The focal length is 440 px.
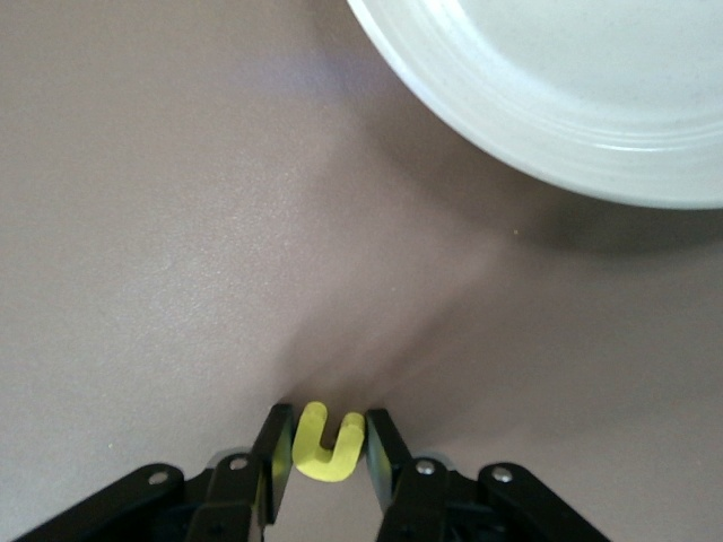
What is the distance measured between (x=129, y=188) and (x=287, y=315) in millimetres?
70

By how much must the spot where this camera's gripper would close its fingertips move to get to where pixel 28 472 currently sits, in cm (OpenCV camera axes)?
(-12.1, 1.9, 0.6)

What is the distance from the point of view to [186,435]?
0.532 ft

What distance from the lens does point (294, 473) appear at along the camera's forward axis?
0.16 metres

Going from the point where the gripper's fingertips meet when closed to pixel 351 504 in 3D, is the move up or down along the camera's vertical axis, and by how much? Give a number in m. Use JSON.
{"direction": "down", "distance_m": 0.026}

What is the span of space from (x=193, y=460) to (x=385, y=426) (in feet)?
0.26

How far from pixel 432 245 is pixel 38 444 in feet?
0.55

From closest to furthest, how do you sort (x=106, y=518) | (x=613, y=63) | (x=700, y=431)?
1. (x=106, y=518)
2. (x=613, y=63)
3. (x=700, y=431)

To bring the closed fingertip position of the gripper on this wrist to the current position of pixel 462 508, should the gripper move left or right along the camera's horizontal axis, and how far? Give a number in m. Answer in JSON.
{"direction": "right", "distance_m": 0.035}

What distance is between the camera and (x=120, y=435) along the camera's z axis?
0.539 ft

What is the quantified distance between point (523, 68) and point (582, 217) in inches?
1.94

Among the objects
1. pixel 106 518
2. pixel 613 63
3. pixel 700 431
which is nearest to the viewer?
pixel 106 518

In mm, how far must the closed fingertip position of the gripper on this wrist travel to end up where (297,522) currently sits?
37

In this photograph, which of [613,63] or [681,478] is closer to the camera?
[613,63]

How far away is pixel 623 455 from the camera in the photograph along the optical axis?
0.492 ft

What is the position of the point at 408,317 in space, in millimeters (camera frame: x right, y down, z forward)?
(15, 15, 148)

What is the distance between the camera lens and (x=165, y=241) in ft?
0.50

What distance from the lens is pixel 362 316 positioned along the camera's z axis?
0.491 ft

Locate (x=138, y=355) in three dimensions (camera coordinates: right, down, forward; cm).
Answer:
(-8.2, 3.0, 15.9)

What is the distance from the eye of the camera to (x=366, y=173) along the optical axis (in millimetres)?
142

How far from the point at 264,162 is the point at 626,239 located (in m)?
0.12

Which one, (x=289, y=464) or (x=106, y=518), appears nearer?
(x=106, y=518)

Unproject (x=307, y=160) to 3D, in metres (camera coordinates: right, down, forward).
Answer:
(-0.018, -0.037, 0.143)

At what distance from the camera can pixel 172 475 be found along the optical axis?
112mm

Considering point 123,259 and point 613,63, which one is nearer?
point 613,63

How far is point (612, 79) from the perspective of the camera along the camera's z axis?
126 millimetres

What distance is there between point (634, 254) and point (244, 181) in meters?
0.13
